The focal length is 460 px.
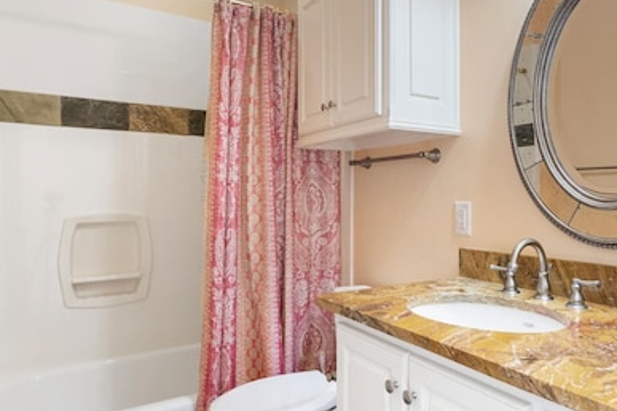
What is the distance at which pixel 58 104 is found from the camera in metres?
2.42

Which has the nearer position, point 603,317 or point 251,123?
point 603,317

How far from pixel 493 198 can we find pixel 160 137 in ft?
6.20

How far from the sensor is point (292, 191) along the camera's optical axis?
6.80 ft

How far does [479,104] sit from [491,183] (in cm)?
28

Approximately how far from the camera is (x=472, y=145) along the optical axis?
1555 millimetres

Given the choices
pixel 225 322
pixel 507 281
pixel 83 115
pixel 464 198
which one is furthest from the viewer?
pixel 83 115

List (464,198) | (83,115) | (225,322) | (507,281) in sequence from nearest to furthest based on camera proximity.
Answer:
(507,281)
(464,198)
(225,322)
(83,115)

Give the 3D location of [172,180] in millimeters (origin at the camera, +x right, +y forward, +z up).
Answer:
(-752, 2683, 142)

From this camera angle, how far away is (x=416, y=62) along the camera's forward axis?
5.00 feet

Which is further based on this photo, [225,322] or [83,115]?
[83,115]

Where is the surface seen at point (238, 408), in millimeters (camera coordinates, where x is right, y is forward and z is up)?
(-237, 1637, -712)

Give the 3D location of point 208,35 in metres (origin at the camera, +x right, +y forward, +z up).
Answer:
(-0.58, 2.77, 1.00)

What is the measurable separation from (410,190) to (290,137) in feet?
1.95

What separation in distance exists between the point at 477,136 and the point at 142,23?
6.47 ft

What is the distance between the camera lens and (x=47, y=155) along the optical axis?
7.90 ft

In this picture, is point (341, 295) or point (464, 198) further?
point (464, 198)

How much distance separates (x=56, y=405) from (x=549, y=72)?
102 inches

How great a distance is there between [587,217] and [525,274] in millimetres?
266

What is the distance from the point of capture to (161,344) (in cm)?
266

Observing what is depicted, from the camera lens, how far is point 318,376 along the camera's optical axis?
1883mm

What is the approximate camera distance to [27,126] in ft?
7.78

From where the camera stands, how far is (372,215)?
2093mm
